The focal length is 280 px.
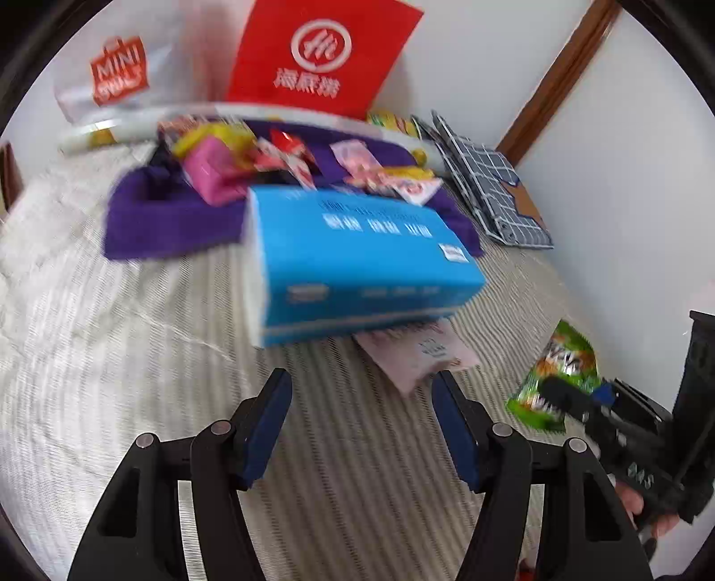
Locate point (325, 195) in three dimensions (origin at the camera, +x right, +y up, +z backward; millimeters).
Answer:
(-24, 69, -164)

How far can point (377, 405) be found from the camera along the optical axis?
158 mm

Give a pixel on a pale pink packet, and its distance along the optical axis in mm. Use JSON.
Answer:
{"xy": [416, 353], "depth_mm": 174}

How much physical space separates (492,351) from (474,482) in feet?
0.606

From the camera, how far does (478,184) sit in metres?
0.383

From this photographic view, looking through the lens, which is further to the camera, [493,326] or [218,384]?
[493,326]

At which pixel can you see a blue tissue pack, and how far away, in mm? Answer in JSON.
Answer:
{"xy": [358, 259], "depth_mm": 140}

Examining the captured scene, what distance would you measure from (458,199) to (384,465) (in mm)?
439

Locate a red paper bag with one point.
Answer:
(322, 54)

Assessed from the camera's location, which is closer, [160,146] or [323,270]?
[323,270]

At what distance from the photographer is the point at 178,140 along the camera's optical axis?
15.2 cm

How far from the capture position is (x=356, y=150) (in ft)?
1.062

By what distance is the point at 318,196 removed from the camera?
0.528 feet

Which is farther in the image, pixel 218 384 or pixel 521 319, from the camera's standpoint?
pixel 521 319

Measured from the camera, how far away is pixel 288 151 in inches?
9.72

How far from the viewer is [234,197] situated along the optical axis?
16.6 centimetres

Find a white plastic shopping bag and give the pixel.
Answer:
(116, 76)

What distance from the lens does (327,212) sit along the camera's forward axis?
152mm

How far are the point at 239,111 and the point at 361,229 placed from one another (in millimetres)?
279

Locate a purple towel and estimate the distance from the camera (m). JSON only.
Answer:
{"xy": [157, 224], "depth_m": 0.139}

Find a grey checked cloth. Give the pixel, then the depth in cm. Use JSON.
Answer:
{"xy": [487, 188], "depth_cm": 38.6}

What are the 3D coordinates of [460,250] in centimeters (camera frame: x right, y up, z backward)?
(7.3, 4.0, -19.3)

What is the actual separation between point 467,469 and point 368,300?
101 millimetres
